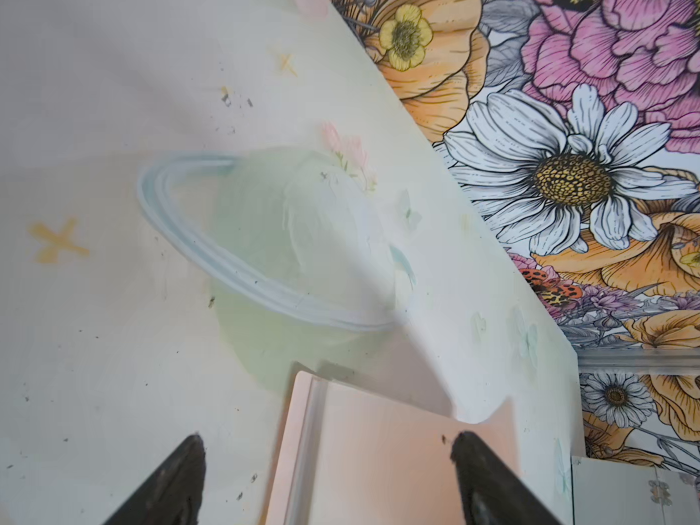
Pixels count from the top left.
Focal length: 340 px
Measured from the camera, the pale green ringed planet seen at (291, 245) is 25 centimeters away.
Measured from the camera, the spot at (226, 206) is 22 centimeters away.
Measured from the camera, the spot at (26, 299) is 14 centimeters away.
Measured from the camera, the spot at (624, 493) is 58 centimeters away.
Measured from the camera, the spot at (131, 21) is 19 centimeters away.
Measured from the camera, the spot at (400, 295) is 34 centimeters away.
